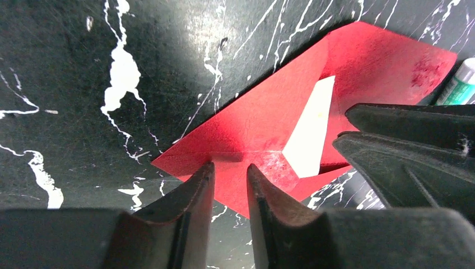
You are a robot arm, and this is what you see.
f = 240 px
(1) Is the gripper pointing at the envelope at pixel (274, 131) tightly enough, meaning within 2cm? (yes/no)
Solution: No
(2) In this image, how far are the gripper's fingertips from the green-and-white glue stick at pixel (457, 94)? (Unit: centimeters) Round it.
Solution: 22
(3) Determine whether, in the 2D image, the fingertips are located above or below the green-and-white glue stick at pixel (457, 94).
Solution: Below
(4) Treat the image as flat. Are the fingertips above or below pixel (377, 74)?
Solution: Below
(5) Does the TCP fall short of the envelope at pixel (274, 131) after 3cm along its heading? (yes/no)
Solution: No
